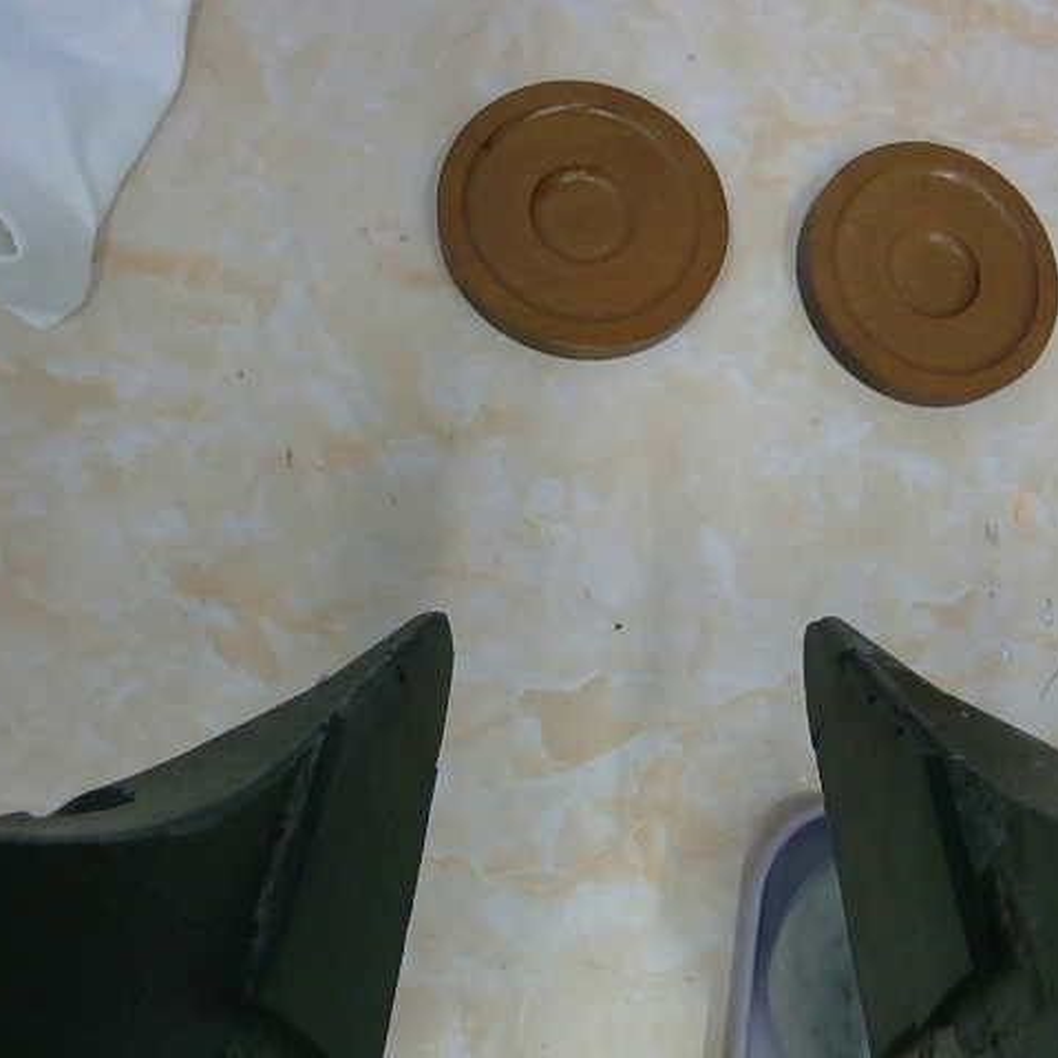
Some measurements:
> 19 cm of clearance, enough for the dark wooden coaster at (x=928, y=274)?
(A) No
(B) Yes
B
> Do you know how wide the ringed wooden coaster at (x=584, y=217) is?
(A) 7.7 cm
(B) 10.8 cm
B
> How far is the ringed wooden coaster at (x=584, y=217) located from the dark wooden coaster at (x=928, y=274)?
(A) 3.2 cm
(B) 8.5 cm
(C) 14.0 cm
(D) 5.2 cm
C
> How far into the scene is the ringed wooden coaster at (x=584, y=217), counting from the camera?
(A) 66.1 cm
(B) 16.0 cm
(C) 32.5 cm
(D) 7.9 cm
C
